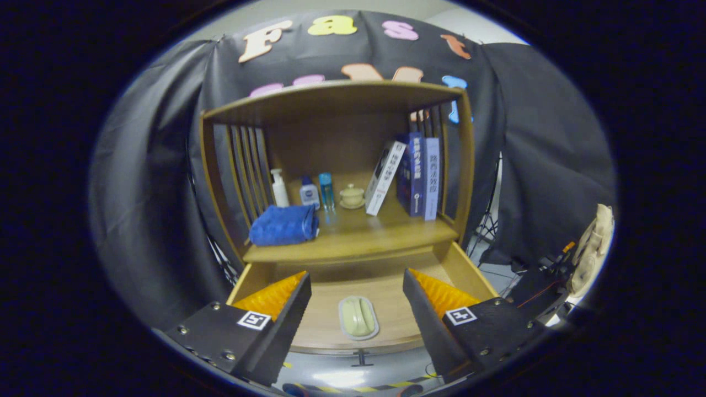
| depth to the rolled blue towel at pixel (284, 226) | 40.9 cm |
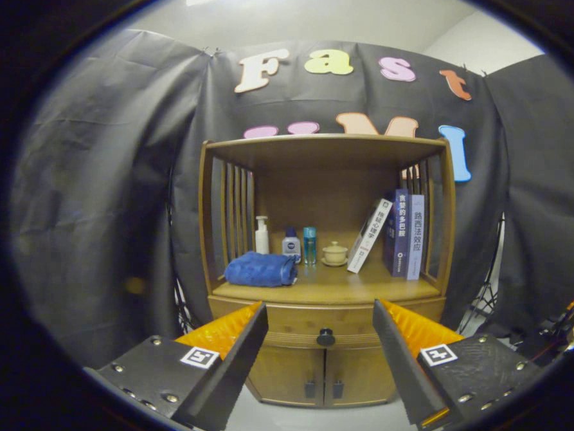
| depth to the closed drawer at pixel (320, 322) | 38.3 cm |
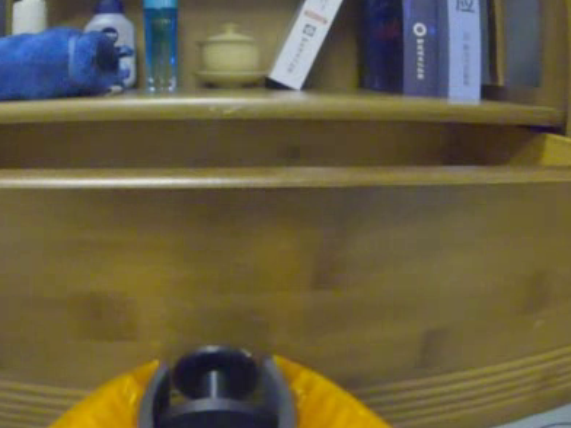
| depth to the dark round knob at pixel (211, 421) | 11.4 cm |
